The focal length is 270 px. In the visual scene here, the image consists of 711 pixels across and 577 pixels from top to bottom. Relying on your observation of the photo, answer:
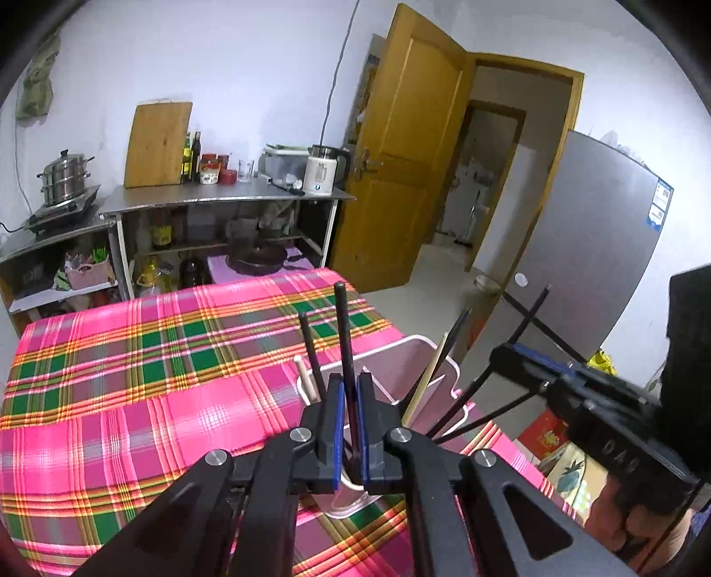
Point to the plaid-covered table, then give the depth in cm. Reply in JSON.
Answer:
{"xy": [133, 377], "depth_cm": 28.2}

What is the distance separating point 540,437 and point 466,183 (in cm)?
337.7

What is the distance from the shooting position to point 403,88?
111.5 cm

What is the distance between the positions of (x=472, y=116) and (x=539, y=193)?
4.409 feet

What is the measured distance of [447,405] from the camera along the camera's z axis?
10.43 inches

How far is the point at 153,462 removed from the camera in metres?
0.209

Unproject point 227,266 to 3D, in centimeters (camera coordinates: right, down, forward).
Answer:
(-63.6, -22.2, 128.0)

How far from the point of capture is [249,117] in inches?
44.24

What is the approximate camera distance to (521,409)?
41.06 inches

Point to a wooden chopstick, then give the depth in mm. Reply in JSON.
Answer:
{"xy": [422, 385], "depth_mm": 200}

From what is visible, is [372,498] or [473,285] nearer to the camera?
[372,498]

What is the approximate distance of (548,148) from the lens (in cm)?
178.5

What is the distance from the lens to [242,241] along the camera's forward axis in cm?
134.5

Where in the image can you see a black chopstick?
(345,337)

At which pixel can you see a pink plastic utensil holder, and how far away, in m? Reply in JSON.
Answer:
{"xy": [391, 355], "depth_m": 0.267}

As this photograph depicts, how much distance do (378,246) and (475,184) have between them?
2665 millimetres

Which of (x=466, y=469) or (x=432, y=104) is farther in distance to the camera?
(x=432, y=104)

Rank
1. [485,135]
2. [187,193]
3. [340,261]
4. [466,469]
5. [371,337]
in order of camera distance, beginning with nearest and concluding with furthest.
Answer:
[466,469], [371,337], [187,193], [340,261], [485,135]

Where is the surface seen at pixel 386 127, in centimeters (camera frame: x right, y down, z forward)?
(18.4, -100.0, 123.8)

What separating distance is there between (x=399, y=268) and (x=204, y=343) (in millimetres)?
1839

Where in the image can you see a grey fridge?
[591,249]

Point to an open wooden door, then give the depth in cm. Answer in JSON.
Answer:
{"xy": [400, 147], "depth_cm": 137.3}

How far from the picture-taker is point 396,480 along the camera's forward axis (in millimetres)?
66
